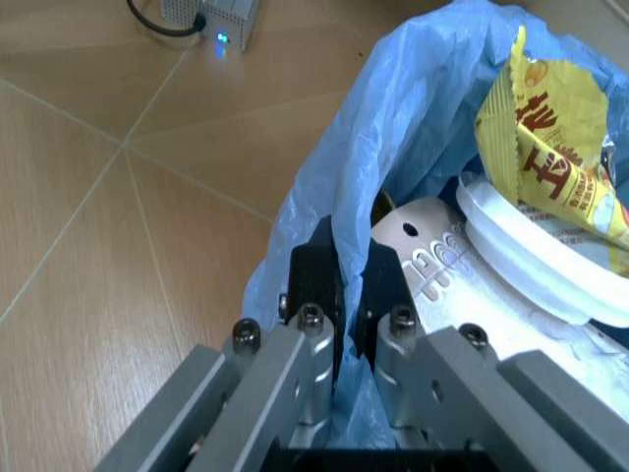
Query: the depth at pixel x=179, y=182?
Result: 39.2 cm
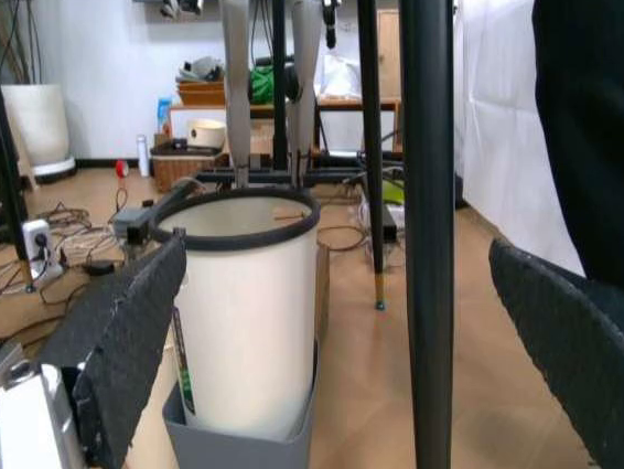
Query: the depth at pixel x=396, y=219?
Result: 156.4 cm
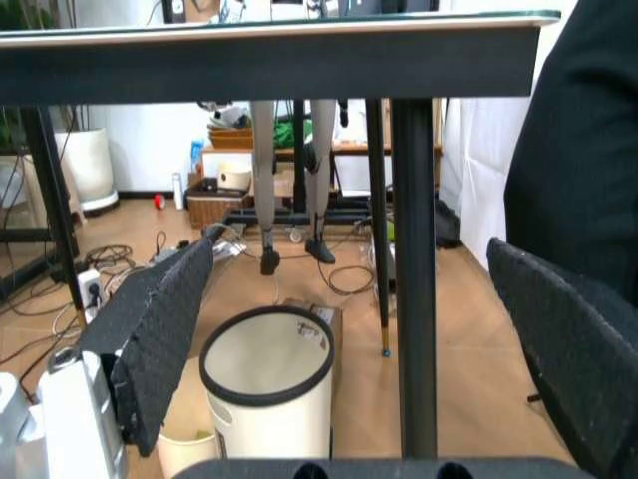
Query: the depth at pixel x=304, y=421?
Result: 47.6 cm
